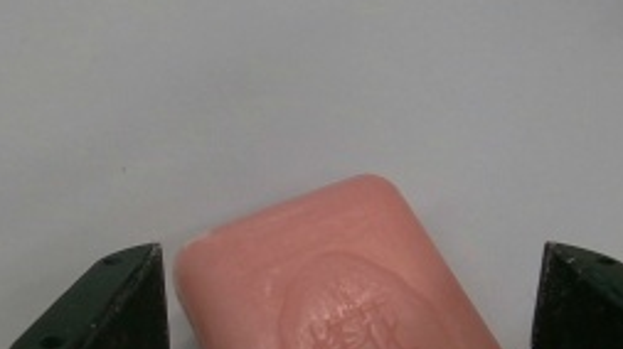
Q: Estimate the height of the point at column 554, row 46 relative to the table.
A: 0 mm
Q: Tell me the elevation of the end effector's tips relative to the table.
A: 20 mm
